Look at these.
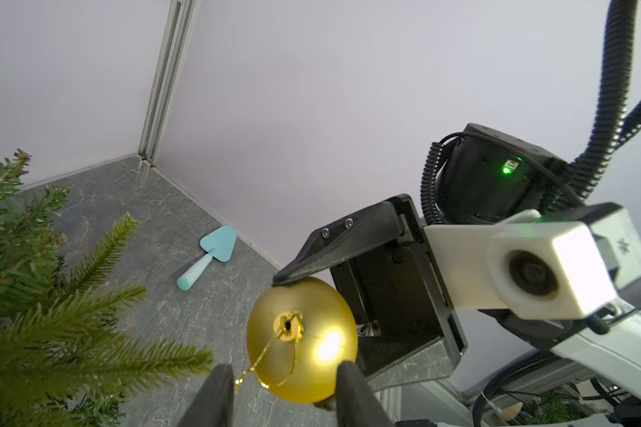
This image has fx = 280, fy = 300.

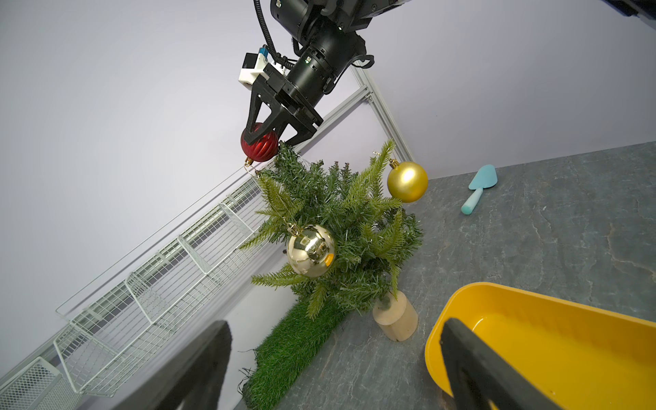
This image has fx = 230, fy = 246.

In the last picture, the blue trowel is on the right.
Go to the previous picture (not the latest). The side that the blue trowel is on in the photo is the left.
